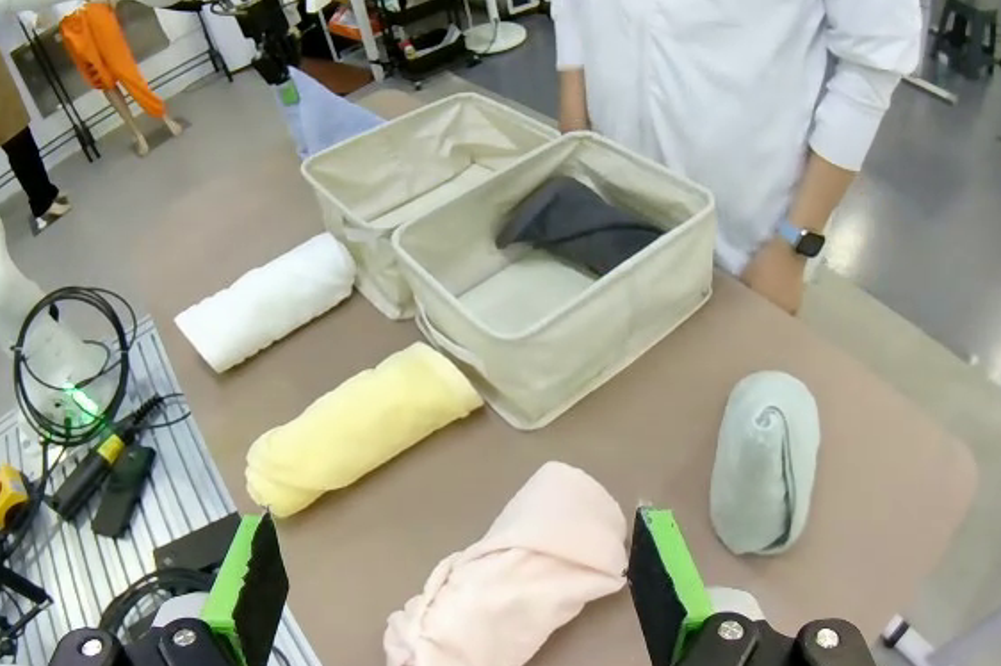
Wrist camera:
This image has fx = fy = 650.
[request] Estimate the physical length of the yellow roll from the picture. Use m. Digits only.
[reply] 0.228
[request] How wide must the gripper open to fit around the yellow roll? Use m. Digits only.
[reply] 0.084
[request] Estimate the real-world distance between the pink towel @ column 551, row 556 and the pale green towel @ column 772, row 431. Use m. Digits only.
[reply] 0.188
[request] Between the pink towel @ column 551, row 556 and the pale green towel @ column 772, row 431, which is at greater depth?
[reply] pink towel
